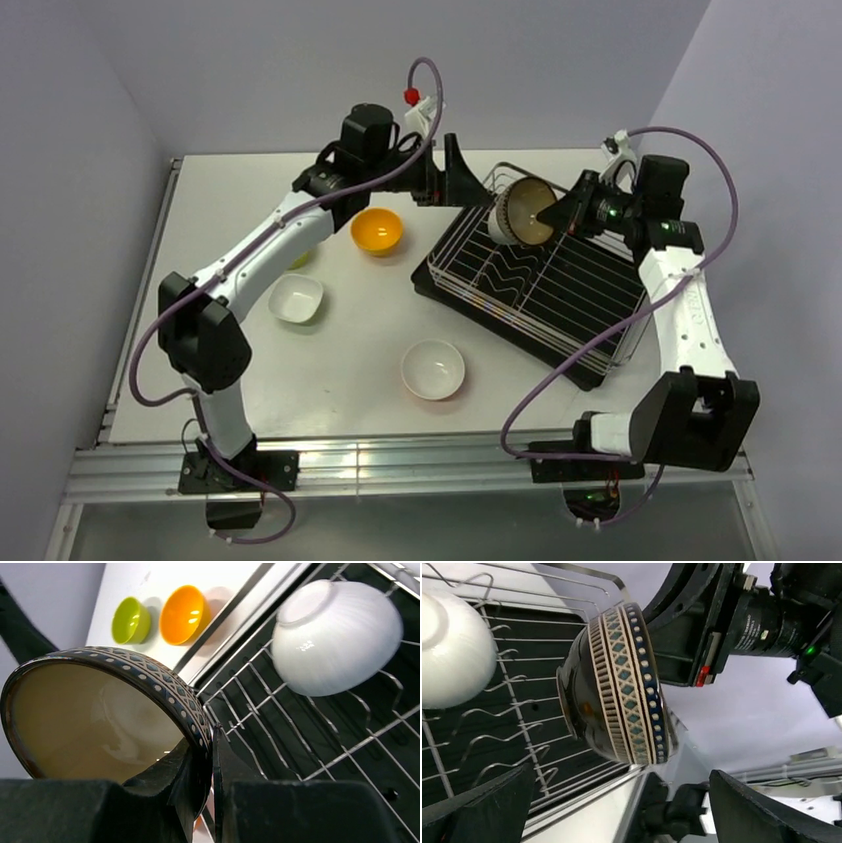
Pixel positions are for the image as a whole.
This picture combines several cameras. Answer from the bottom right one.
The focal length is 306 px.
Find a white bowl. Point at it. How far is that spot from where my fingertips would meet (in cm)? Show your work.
Where the fingertips would meet: at (620, 774), depth ≈ 14.9 cm
White bowl: at (436, 646), depth ≈ 26.0 cm
Forward = object depth - fingertip depth = 26.0 - 14.9 = 11.1 cm
Right of the fingertips ≈ -16.3 cm
Down from the fingertips ≈ -9.6 cm
Total distance = sqrt(forward^2 + right^2 + down^2) = sqrt(11.1^2 + (-16.3)^2 + (-9.6)^2) = 21.9 cm
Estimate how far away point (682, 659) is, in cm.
25.3
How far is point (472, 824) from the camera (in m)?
0.094
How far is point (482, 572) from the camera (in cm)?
44.1
